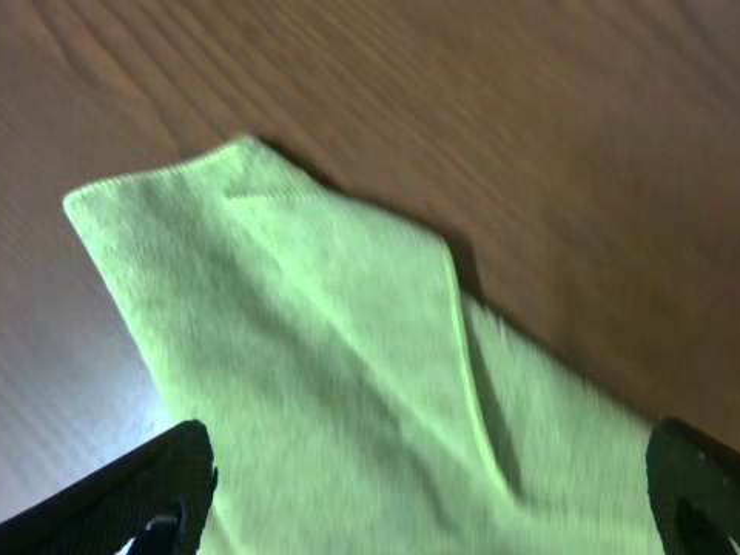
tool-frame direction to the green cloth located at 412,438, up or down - down
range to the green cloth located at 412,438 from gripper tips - 15.0 cm
